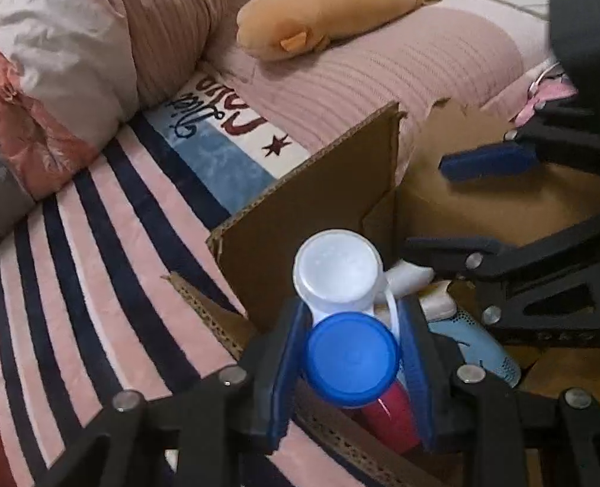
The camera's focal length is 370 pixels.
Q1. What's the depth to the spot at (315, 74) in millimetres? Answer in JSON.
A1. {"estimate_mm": 412}

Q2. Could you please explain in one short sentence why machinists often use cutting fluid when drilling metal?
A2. Cutting fluid cools and lubricates the drill bit, which helps it cut cleanly and last longer.

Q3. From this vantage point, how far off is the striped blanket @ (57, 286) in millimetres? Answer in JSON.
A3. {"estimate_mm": 381}

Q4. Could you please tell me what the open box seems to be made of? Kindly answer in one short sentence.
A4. The open box seems to be made of brown corrugated cardboard.

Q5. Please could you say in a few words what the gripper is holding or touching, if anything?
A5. A white container with a blue lid

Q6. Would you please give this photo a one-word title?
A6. Gripping

